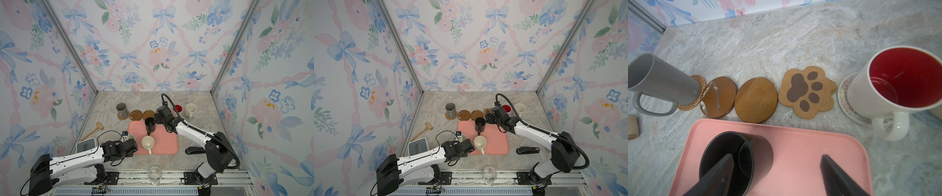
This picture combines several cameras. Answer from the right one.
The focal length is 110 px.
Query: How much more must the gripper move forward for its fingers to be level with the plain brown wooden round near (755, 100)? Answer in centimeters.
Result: Only counting the approach direction, the plain brown wooden round near (755, 100) is forward of the fingertip plane by 17.0 centimetres.
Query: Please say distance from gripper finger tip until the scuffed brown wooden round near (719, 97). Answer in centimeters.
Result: The scuffed brown wooden round near (719, 97) sits 24.9 centimetres from the gripper's fingertips.
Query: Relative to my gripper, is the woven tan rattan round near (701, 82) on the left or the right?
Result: The woven tan rattan round near (701, 82) lies to the gripper's left.
